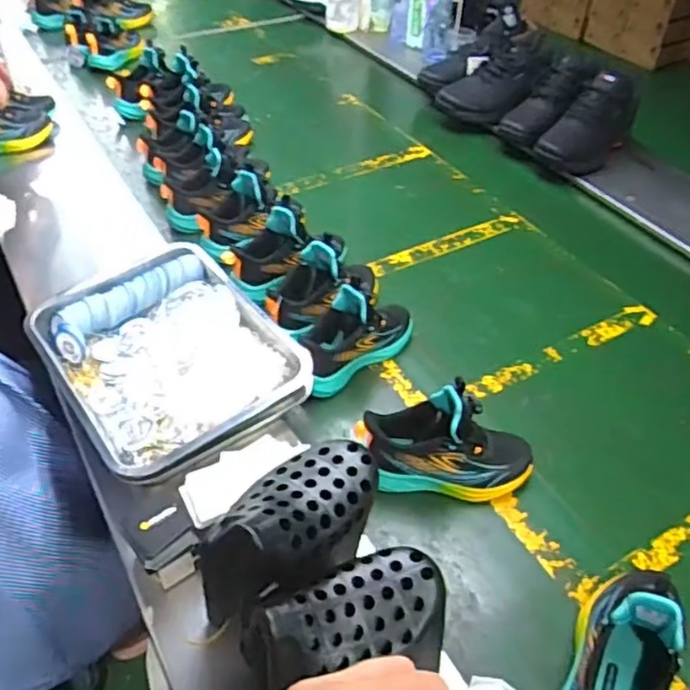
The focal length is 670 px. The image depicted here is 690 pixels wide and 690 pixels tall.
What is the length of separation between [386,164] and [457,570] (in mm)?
865

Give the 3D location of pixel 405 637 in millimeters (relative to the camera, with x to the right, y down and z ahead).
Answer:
(45, 220, 504)

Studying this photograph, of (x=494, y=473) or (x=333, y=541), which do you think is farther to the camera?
(x=494, y=473)

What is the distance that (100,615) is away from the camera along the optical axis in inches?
34.75

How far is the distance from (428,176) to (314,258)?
453mm

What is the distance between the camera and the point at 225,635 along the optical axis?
0.650 m

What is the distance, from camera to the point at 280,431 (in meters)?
0.848

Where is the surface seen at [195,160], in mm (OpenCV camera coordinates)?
(-266, -328, 1191)

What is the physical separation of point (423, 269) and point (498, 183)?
0.436m

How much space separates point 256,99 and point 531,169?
666 millimetres

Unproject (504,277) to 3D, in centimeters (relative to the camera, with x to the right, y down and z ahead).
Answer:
(25.8, -10.8, 108.3)

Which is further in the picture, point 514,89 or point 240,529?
point 514,89

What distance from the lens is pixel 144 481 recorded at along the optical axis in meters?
0.721

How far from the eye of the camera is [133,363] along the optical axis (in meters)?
0.865

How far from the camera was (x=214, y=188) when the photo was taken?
112.9 centimetres

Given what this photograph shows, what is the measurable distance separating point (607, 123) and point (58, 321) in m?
1.087

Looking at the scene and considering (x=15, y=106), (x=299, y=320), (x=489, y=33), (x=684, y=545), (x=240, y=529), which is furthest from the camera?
(x=489, y=33)

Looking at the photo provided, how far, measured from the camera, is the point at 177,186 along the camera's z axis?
1.161m

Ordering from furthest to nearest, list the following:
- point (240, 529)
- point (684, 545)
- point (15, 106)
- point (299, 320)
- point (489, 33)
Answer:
point (489, 33), point (15, 106), point (299, 320), point (684, 545), point (240, 529)

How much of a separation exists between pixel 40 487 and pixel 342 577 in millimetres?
433

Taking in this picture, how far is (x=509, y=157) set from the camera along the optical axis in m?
1.383

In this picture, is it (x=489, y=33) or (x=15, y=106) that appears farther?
(x=489, y=33)

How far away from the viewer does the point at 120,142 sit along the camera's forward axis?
1409mm
